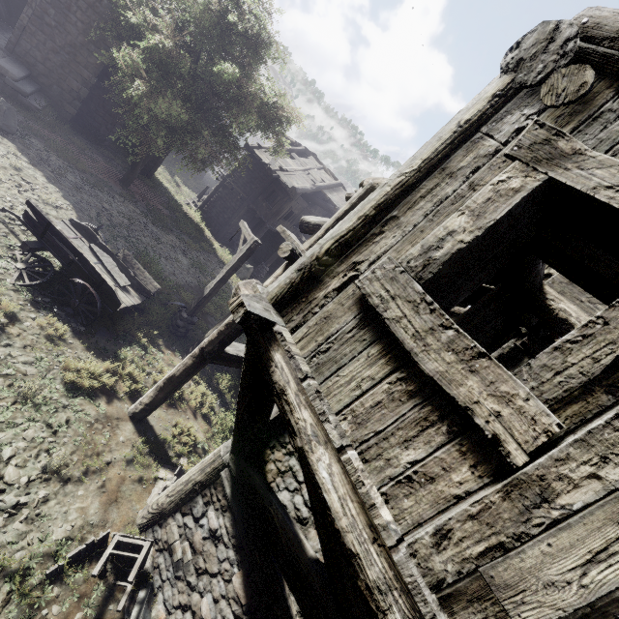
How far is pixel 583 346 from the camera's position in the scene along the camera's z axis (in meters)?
1.45

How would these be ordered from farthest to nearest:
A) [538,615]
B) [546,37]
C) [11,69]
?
1. [11,69]
2. [546,37]
3. [538,615]

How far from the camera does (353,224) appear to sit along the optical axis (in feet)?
7.72

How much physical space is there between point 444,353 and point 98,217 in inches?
569

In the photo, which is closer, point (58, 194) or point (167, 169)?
point (58, 194)

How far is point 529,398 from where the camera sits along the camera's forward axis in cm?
148

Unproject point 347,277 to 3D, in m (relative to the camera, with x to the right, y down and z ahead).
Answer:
(0.29, -0.24, 2.31)

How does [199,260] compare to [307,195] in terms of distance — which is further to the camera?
[307,195]

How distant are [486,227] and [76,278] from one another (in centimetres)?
913

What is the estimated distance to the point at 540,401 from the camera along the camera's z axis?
1.46m

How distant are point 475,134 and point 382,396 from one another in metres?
1.87

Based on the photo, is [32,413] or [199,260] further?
[199,260]

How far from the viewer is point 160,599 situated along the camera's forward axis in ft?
15.9

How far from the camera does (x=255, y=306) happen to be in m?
2.32

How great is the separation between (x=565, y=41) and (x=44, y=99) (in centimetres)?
2178

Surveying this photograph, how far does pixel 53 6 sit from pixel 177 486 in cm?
2226

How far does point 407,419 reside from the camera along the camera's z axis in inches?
70.2

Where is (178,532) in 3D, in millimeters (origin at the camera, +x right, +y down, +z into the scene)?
(-2150, 3658, 5078)

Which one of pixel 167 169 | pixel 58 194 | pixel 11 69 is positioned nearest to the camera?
pixel 58 194

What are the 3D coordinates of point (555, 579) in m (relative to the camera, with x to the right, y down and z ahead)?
(1.00, 1.10, 1.25)

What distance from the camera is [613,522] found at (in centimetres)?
124

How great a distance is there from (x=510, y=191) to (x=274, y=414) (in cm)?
406

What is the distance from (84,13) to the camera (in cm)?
1523
